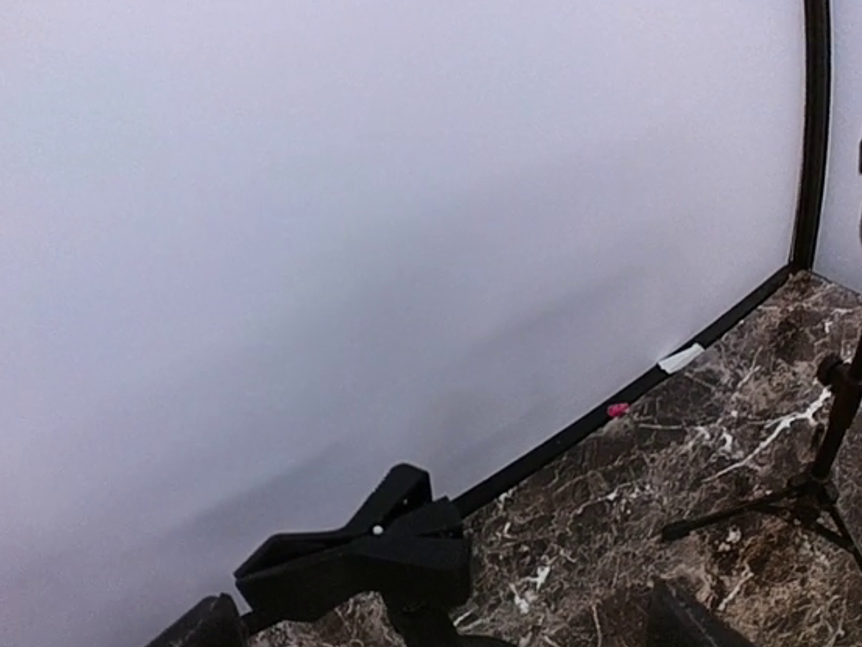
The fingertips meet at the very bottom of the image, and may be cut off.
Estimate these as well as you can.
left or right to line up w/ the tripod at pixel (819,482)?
Right
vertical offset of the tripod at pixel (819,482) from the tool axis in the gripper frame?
12.7 centimetres down
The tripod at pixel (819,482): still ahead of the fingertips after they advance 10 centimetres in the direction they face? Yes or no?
Yes
